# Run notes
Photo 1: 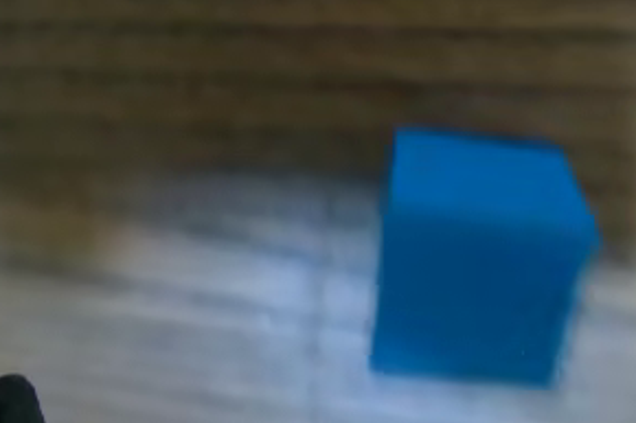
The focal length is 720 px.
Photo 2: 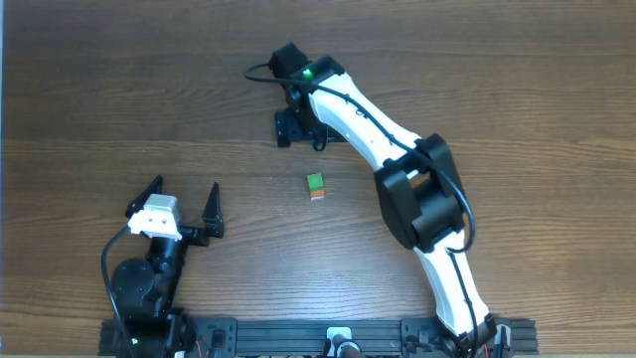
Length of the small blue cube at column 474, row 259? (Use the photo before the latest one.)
36mm
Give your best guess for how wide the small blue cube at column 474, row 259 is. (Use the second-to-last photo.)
25mm
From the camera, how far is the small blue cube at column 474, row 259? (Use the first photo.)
89mm
